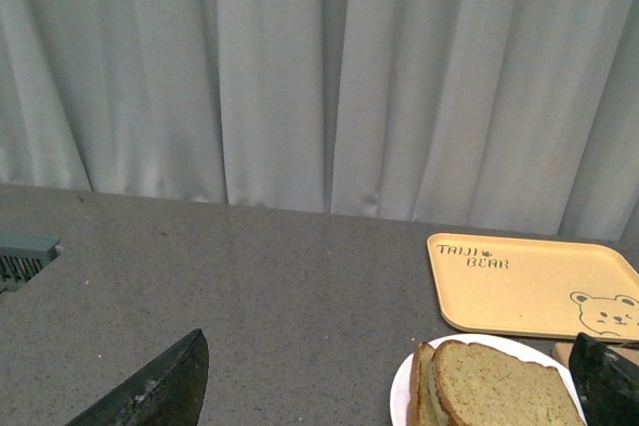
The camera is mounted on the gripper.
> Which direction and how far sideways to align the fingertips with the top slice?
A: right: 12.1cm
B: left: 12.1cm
A: right: 12.1cm
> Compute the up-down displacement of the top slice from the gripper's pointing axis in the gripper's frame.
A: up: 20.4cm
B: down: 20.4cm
B: down: 20.4cm
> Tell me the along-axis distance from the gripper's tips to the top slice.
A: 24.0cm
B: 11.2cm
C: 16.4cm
C: 16.4cm
